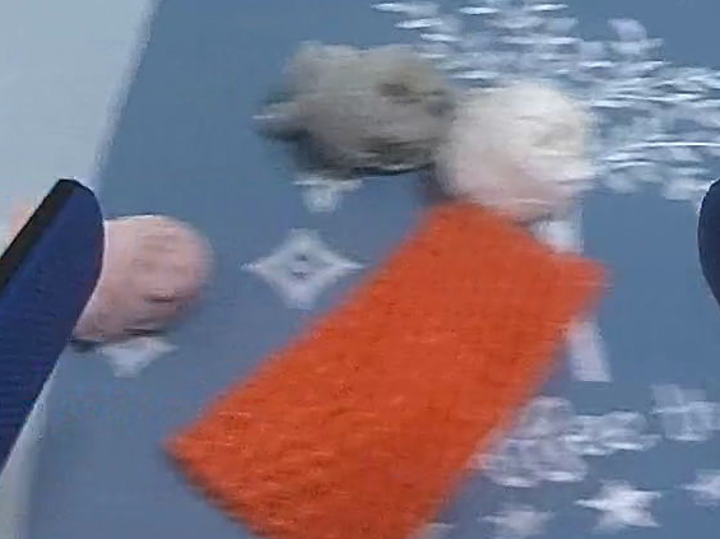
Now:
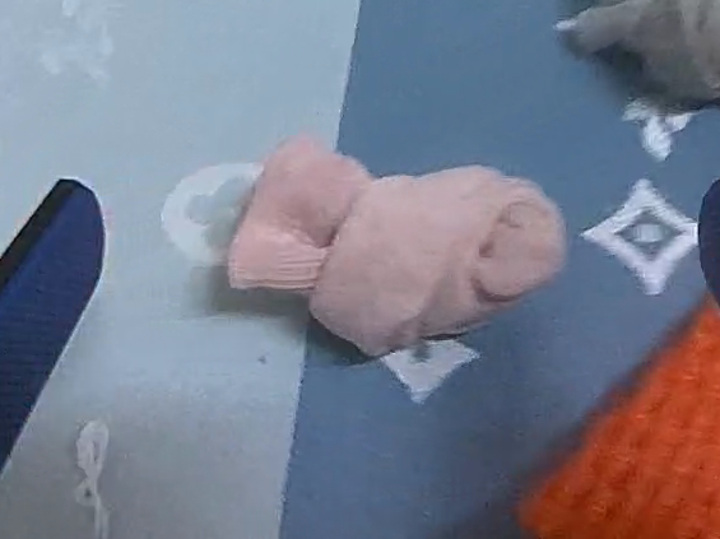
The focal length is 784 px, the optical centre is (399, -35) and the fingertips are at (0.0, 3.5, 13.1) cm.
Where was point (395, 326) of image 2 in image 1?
[90, 320]
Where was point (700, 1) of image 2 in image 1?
[341, 95]
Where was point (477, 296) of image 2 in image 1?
[143, 299]
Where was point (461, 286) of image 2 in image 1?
[129, 291]
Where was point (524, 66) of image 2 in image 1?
[229, 146]
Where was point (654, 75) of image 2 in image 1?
[322, 152]
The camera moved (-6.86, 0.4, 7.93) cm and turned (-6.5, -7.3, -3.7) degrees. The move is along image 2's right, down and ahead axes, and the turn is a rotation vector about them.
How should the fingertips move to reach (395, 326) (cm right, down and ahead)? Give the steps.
In image 1: (90, 320)
Lens distortion: too large to triangulate
Estimated depth ~ 14.1 cm
Right of the camera ~ -0.1 cm
Down from the camera ~ 7.0 cm
From the fingertips = (right, down, depth) - fingertips = (-0.1, 7.0, 14.1) - (0.0, 3.5, 13.1) = (-0.1, 3.5, 1.0) cm
Between the fingers? no
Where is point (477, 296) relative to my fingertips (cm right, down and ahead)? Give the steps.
In image 1: (143, 299)
Lens distortion: too large to triangulate
Estimated depth ~ 14.4 cm
Right of the camera ~ 1.5 cm
Down from the camera ~ 6.5 cm
From the fingertips = (right, down, depth) - fingertips = (1.5, 6.5, 14.4) - (0.0, 3.5, 13.1) = (1.5, 3.0, 1.3) cm
Between the fingers? no
